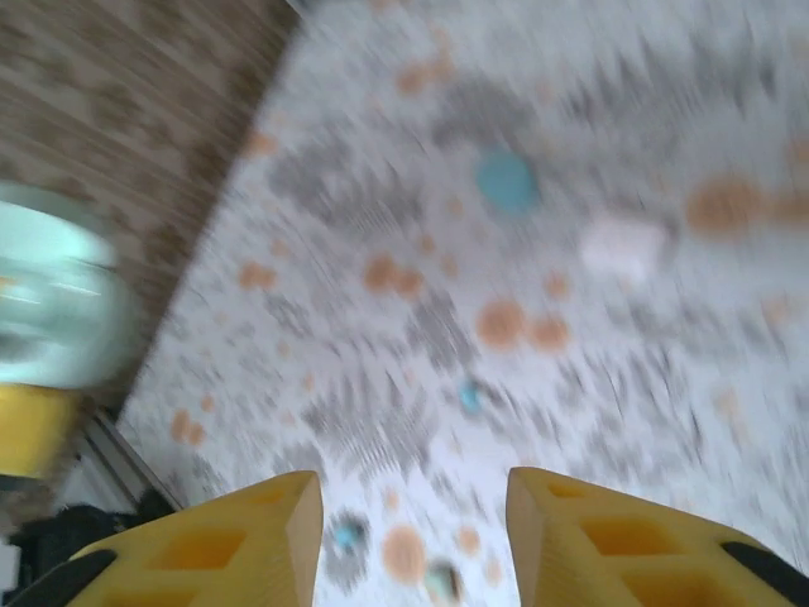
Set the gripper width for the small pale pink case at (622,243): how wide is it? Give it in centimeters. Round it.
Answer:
6
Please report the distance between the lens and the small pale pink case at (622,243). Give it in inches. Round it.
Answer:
13
